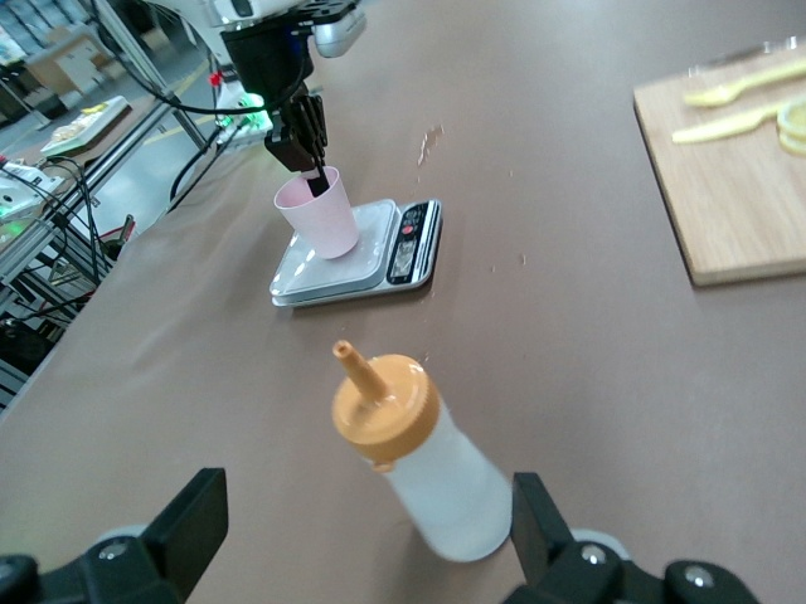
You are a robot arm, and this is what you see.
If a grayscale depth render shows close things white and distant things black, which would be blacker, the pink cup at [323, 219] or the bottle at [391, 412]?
the pink cup
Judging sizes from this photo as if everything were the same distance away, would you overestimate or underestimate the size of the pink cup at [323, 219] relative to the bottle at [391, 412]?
underestimate
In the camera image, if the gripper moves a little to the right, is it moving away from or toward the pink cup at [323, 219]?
away from
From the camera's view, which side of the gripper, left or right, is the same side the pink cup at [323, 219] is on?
left
